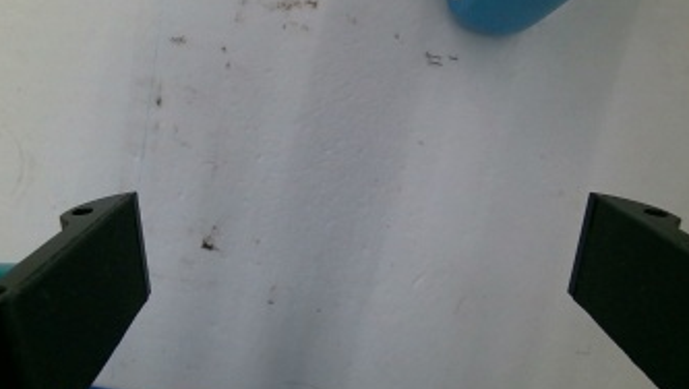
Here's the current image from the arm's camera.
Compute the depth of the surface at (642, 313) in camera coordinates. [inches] 3.3in
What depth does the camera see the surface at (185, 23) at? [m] 0.218m
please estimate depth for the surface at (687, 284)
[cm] 7.4cm
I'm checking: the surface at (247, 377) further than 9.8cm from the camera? yes
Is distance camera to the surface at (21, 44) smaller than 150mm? no
